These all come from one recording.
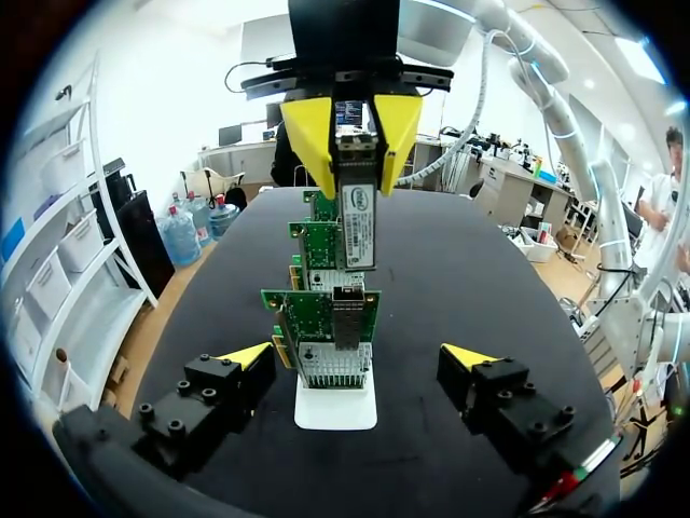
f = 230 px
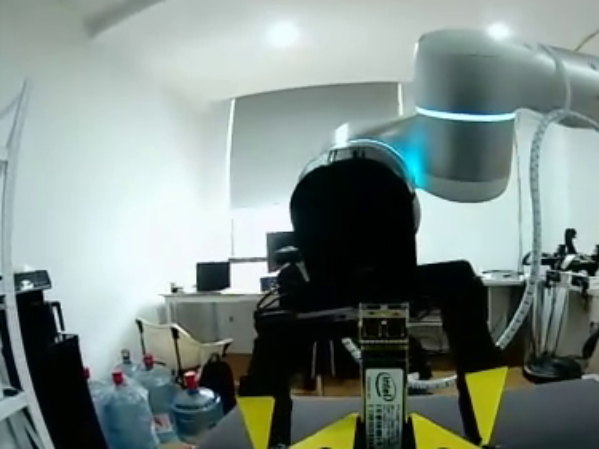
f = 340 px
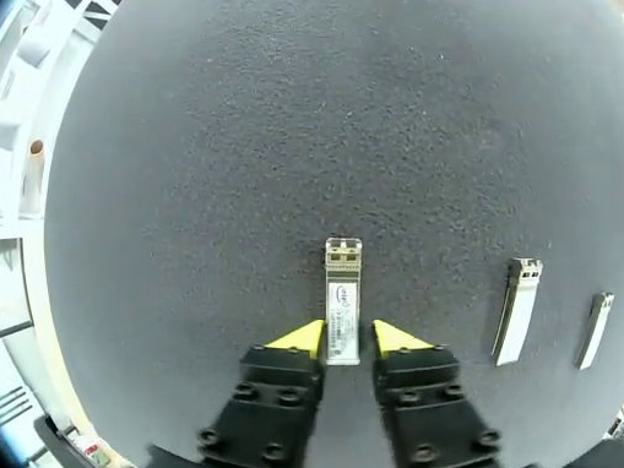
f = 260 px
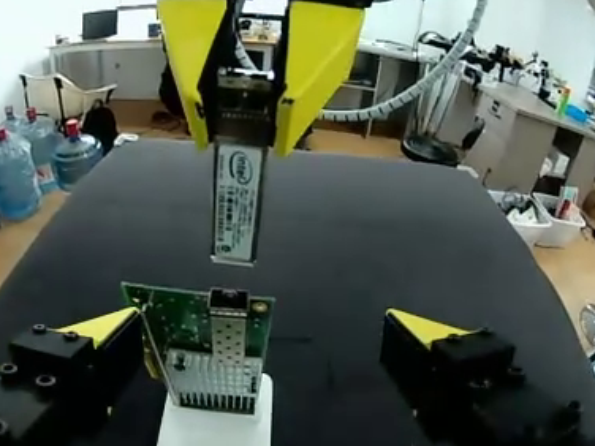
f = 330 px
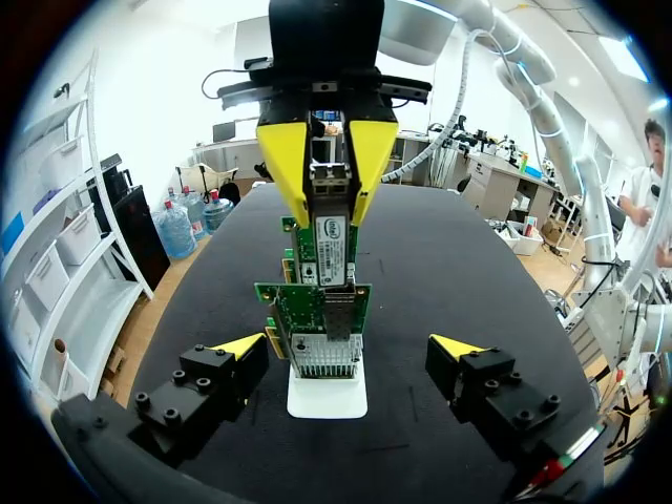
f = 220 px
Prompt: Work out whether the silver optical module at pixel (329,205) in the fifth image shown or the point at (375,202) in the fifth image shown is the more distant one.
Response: The point at (375,202) in the fifth image shown.

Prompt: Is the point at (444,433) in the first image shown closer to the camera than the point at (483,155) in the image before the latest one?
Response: Yes.

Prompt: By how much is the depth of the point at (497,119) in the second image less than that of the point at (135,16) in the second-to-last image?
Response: 200 cm.

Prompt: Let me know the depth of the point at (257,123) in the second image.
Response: ~319 cm.

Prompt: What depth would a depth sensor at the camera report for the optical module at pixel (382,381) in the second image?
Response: ~10 cm.

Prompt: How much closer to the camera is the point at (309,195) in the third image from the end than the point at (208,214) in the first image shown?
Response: 149 cm.

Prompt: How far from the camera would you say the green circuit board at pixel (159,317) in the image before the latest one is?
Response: ~14 cm.

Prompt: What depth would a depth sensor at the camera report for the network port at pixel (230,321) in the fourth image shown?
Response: ~14 cm.

